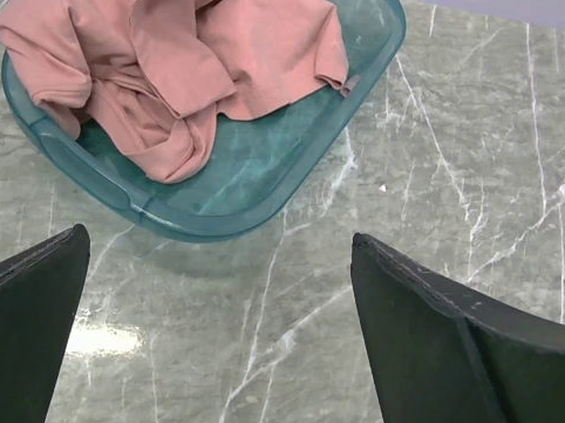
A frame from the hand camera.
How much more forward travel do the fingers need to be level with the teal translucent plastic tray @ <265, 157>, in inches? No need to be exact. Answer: Around 9 inches forward.
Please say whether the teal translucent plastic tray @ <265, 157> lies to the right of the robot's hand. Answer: yes
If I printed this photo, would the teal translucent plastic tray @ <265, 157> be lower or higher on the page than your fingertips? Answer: The teal translucent plastic tray @ <265, 157> is higher in the photo.
